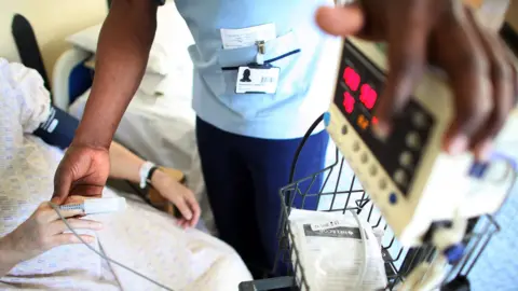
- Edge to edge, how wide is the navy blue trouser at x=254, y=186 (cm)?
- 31.1 cm
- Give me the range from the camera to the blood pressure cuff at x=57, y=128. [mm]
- 1705 mm
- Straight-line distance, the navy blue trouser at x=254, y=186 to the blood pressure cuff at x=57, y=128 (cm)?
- 50.8 cm
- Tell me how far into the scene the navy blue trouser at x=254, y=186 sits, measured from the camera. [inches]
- 63.2 in
